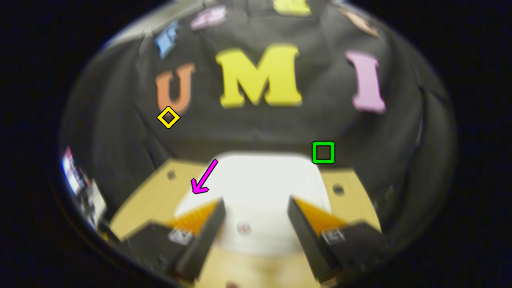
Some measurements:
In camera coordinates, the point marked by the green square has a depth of 55.5 centimetres.
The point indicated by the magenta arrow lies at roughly 17.9 centimetres from the camera.
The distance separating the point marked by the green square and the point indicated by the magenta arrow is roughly 55.5 centimetres.
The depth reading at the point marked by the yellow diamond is 64.0 centimetres.
